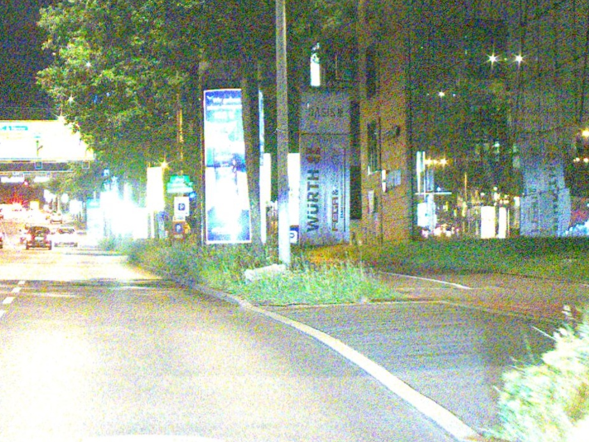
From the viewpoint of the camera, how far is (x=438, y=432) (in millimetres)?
13530

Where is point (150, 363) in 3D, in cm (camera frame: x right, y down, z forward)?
(-121, 119, 1844)

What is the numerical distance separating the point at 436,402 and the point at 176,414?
1.79 metres

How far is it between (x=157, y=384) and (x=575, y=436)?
20.6 ft

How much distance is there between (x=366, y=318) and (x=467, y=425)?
11.1 meters

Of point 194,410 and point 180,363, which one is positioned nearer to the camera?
point 194,410

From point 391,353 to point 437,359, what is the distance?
1.11m

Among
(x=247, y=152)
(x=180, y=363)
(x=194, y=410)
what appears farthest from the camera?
(x=247, y=152)

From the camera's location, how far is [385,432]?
13521 millimetres

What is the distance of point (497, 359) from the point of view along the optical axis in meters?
17.7

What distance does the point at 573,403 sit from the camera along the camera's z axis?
1148cm

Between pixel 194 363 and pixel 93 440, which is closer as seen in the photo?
pixel 93 440

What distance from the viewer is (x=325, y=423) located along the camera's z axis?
13.8 metres

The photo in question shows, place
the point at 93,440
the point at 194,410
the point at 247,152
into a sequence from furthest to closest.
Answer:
the point at 247,152 > the point at 194,410 > the point at 93,440

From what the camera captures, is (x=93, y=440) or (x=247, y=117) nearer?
(x=93, y=440)

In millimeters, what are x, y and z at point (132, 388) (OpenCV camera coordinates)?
(-1194, 1225, 16117)

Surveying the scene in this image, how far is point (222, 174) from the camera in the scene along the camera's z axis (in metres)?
58.1

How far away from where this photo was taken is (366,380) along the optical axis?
55.1ft

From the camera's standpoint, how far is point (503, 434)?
40.8 ft

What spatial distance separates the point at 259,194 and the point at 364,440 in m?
36.0

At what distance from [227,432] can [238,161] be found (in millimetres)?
35773

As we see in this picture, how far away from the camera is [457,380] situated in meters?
16.3

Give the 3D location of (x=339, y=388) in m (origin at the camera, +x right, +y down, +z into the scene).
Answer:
(0.33, 1.23, 16.21)
